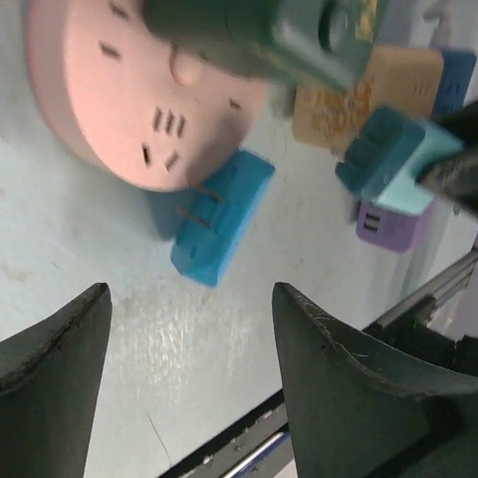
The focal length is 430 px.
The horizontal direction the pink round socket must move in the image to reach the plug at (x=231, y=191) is right.
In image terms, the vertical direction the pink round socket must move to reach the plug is down.
